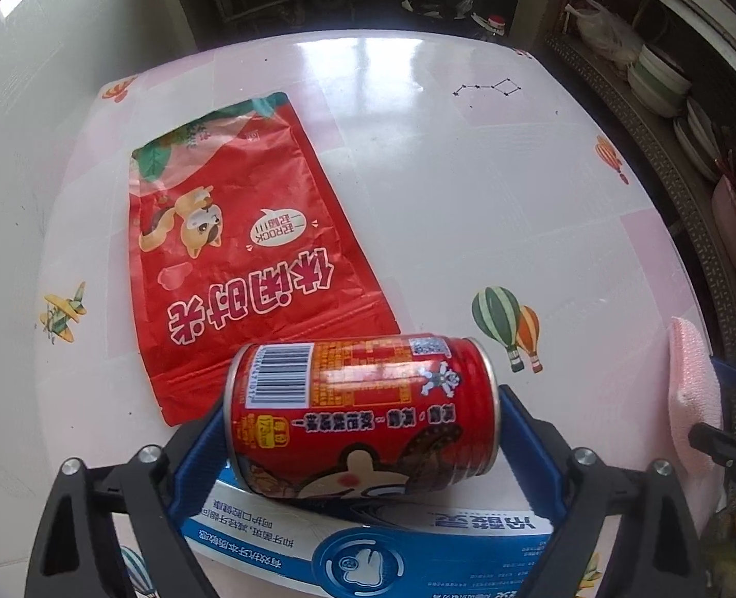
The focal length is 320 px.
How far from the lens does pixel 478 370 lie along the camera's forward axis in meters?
0.10

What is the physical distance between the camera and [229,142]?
184 mm

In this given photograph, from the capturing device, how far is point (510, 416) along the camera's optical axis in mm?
91

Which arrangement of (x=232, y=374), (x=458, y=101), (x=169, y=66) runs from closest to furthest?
(x=232, y=374) → (x=458, y=101) → (x=169, y=66)

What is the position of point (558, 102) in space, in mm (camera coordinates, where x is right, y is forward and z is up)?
(190, 229, 196)

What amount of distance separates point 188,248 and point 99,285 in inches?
3.61

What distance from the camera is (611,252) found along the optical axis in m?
0.18

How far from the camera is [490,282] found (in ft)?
0.56

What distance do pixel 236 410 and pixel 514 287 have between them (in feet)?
0.51

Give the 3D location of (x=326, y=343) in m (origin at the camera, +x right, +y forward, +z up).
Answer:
(-0.014, 0.109, -0.016)

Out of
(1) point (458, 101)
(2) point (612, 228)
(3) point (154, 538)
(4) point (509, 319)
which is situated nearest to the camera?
(3) point (154, 538)

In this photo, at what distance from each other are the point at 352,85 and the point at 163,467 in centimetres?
27.7

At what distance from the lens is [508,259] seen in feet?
0.57

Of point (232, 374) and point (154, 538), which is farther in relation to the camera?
point (232, 374)

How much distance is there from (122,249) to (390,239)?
18.7cm

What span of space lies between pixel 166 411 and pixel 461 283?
0.572 feet

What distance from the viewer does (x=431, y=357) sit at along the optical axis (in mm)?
101

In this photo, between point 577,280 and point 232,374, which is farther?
point 577,280

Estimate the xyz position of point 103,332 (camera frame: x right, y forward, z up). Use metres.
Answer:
(-0.176, 0.157, -0.021)

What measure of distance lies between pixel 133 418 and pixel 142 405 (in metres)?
0.01

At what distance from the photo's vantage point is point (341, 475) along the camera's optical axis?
0.09m

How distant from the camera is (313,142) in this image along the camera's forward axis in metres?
0.20

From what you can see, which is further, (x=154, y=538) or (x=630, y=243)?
(x=630, y=243)
